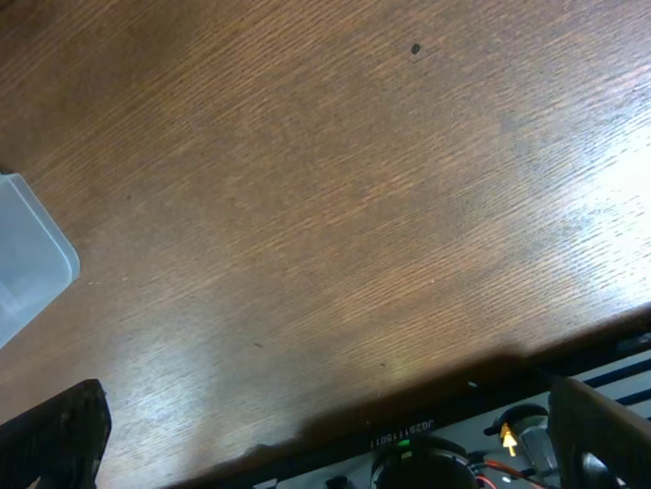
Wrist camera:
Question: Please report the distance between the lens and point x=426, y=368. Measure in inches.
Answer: Roughly 11.1 inches.

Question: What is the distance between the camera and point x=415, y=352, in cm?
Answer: Point x=415, y=352 sits about 27.7 centimetres away.

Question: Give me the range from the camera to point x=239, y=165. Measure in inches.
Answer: Roughly 9.6 inches.

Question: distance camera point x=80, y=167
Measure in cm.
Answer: Estimated at 25.6 centimetres.

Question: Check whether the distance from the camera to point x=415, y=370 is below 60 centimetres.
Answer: yes

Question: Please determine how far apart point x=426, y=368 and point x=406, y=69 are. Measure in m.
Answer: Just about 0.179 metres.

